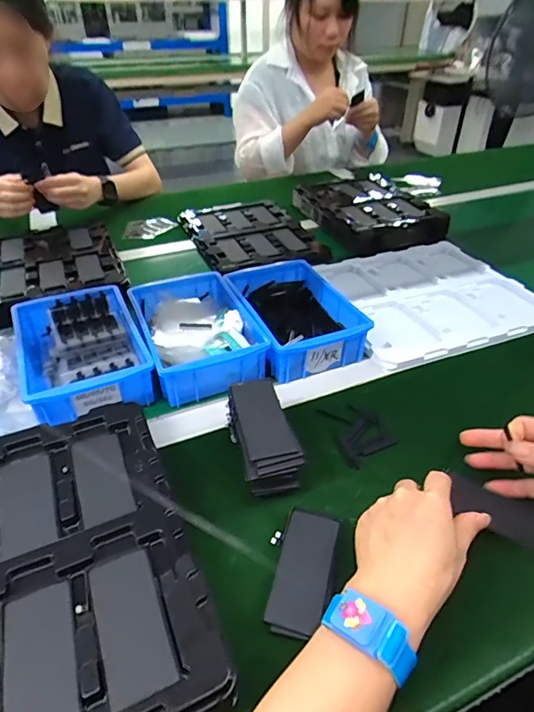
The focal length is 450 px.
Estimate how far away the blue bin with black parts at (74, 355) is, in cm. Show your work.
Edge pixels: (19, 388), (152, 358)
Real size: about 16.9 cm
Apparent size = sqrt((152 - 19)^2 + (388 - 358)^2) = 136 px
Distance from the camera = focal length * real size / apparent size = 450 * 16.9 / 136 = 55.9 cm
